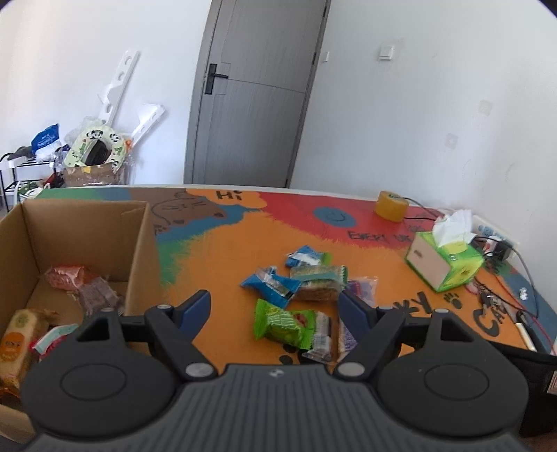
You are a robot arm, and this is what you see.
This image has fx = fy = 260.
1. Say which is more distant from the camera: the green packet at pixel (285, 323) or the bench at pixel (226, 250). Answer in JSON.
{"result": "bench"}
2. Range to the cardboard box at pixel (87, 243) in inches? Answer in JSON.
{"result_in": 8}
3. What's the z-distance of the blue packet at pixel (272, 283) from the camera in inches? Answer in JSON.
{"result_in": 11}
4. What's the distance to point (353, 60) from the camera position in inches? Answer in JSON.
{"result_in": 49}
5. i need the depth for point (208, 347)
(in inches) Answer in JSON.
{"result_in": 8}
